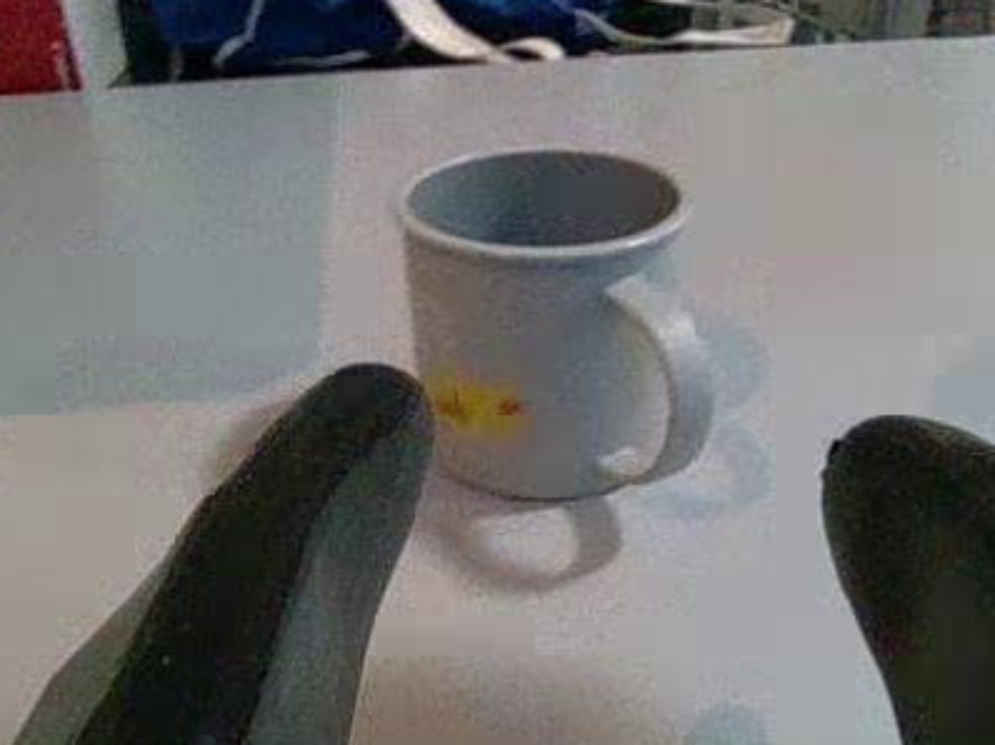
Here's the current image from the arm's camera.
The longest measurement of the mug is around 10.7 cm.
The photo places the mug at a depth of 25.4 cm.
